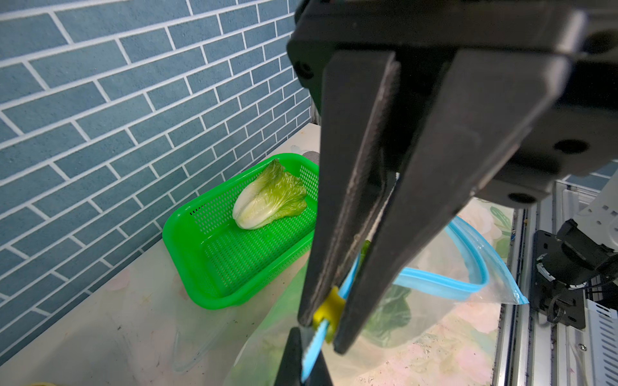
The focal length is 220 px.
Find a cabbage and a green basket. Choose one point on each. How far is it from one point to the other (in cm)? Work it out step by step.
Cabbage: pixel (271, 198), depth ≈ 50.5 cm
Green basket: pixel (228, 260), depth ≈ 49.8 cm
Difference across the image ≈ 16.4 cm
Depth difference = 50.5 - 49.8 = 0.7 cm
Distance = √(difference across the image² + depth difference²) = √(16.4² + 0.7²) = 16.4 cm
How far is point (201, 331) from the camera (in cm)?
40.8
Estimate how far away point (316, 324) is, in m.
0.078
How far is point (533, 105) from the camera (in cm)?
4.0
